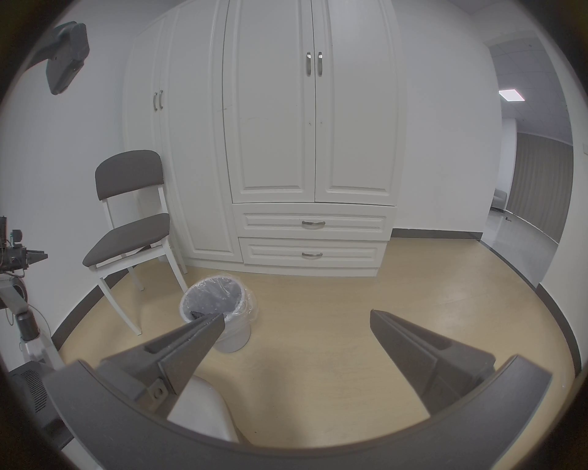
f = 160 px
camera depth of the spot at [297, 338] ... 58 cm
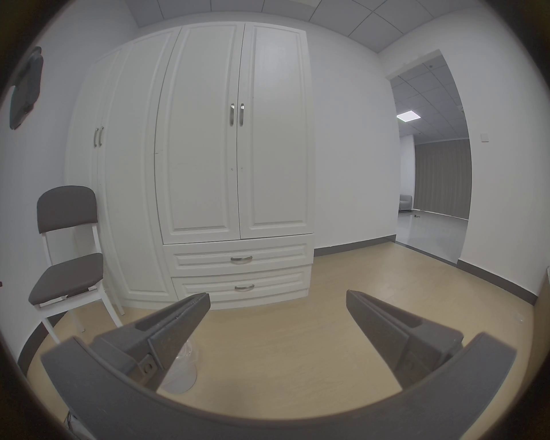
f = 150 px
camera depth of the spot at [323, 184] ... 136 cm
